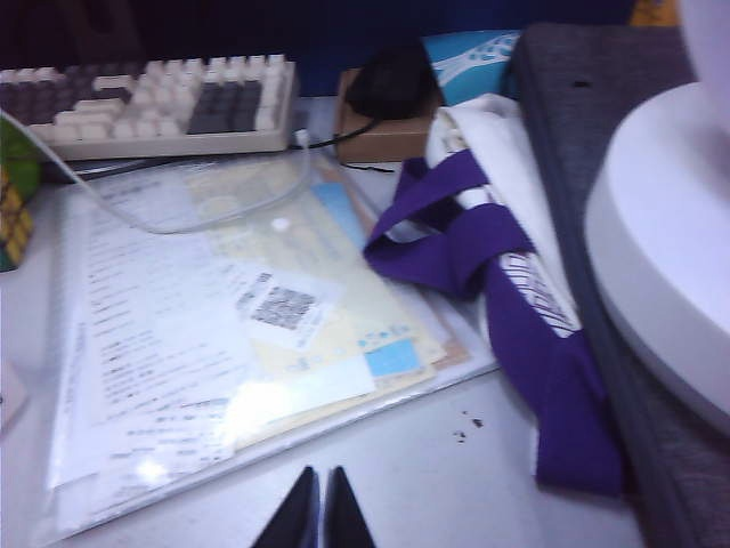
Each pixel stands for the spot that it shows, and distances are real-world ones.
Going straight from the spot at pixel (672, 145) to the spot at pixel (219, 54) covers 18.8 inches.
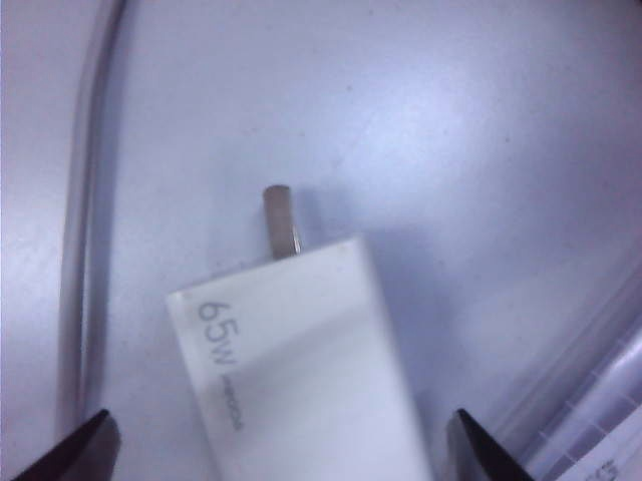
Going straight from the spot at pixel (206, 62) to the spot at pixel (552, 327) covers 4.7 inches.
